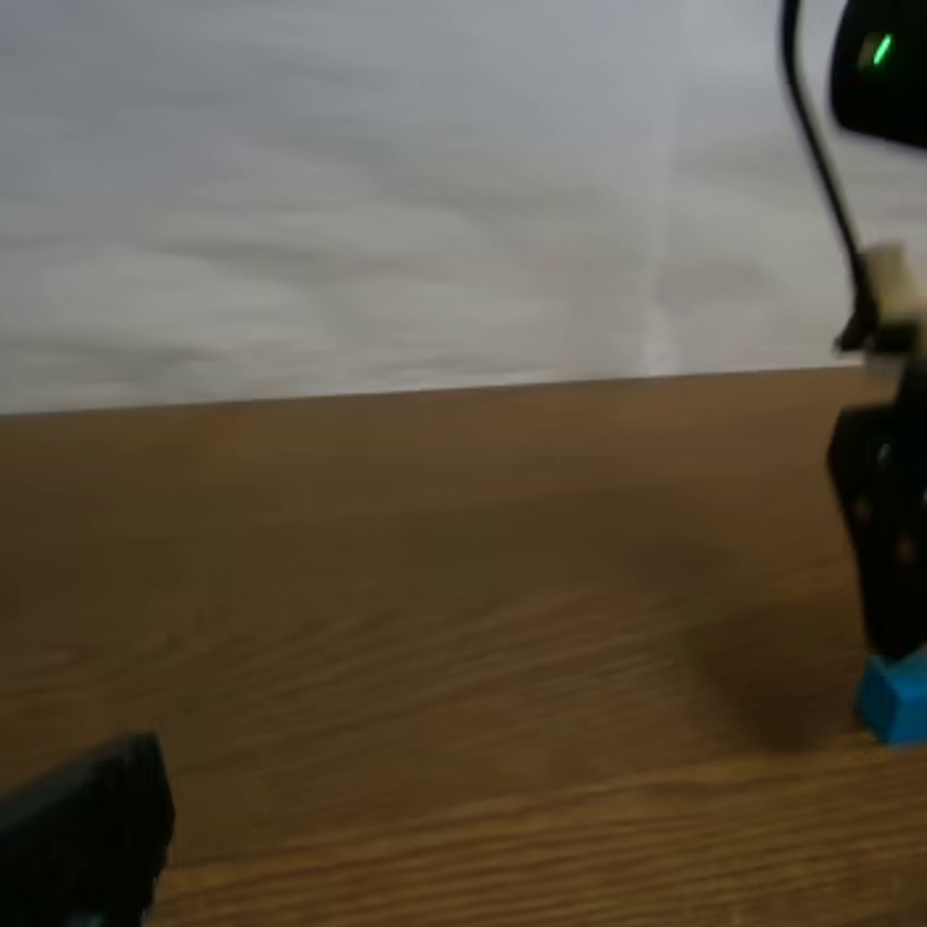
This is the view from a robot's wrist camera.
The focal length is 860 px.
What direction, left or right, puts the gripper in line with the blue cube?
right
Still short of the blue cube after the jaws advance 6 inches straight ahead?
yes
